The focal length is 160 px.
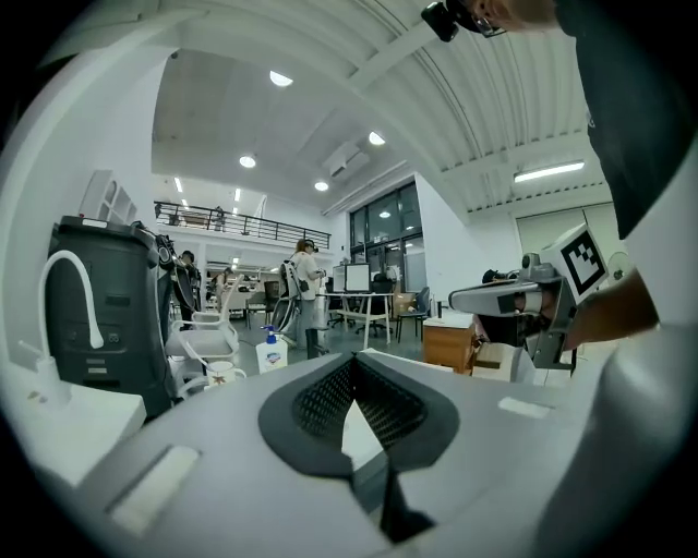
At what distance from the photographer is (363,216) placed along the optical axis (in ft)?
21.80

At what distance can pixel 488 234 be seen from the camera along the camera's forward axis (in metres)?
3.19

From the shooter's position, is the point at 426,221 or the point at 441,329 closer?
the point at 441,329

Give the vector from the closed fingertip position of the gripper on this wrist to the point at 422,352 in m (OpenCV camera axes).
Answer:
(0.881, 0.914, 1.764)

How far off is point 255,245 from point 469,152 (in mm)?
6322

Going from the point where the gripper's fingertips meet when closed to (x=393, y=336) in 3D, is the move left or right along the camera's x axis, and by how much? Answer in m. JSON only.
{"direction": "right", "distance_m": 0.703}

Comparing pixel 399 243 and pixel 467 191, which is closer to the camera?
pixel 467 191

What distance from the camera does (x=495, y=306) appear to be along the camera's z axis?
0.486 ft

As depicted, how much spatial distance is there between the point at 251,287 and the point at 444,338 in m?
5.88

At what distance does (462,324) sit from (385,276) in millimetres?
2209

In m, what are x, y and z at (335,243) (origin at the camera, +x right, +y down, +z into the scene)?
(-0.737, -1.447, 7.218)

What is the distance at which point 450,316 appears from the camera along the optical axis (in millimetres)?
1557

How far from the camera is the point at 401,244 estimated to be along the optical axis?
530.6 centimetres

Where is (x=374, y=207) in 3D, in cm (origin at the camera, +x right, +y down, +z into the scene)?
(90.1, -272.8, 624.1)

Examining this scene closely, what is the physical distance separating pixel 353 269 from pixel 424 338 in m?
1.44

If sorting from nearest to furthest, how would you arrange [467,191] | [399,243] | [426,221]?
[467,191] → [426,221] → [399,243]

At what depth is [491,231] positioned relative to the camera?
10.258 ft

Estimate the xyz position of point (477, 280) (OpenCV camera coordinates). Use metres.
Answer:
(2.977, 0.112, 3.373)

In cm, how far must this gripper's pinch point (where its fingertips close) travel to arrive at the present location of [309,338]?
45.9

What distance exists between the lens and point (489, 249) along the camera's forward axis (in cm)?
318.0

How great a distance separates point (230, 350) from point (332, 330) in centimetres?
249.1

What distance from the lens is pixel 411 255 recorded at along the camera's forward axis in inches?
201.14

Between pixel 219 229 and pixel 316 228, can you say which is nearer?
pixel 219 229

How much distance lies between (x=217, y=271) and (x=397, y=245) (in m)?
6.30

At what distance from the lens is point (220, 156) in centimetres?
381.5

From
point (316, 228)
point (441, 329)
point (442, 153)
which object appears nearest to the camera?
point (441, 329)

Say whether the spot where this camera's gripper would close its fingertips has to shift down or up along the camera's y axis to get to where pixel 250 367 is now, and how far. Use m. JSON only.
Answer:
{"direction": "down", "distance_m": 0.927}
